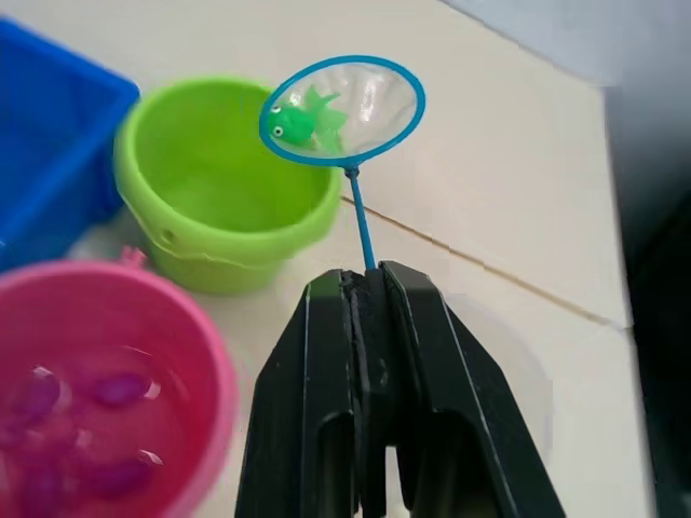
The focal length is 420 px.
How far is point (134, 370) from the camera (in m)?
0.210
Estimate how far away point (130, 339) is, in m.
0.205
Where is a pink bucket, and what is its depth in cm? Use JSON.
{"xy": [84, 323], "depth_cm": 18.9}
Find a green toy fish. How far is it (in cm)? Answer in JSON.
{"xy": [294, 124], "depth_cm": 19.8}
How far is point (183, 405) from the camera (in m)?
0.208
